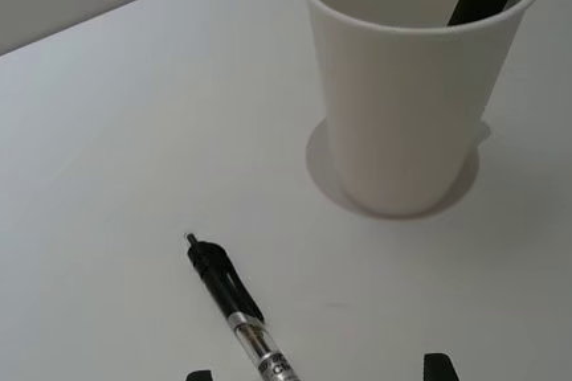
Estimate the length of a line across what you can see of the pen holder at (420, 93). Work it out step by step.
Actual span ≈ 8.0 cm
Edge pixels: (310, 19), (490, 93)
Apparent span = √((490 - 310)² + (93 - 19)²) = 195 px
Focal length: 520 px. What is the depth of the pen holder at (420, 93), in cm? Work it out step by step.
Distance from the camera = focal length × actual span / apparent span = 520 × 8.0 / 195 = 21.3 cm
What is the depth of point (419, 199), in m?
0.261
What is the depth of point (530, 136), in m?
0.320
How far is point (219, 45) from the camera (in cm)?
37.5
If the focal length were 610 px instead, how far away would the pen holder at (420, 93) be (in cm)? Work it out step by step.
Distance from the camera = focal length × actual span / apparent span = 610 × 8.0 / 195 = 25.0 cm
